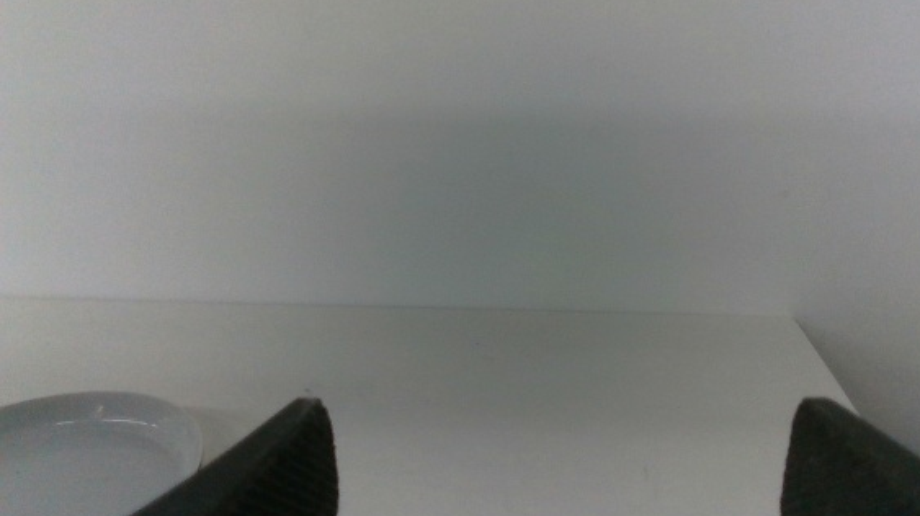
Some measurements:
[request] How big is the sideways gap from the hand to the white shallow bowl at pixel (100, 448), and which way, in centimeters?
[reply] 26.1 centimeters left
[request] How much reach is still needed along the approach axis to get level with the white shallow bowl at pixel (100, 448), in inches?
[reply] Around 10.9 inches
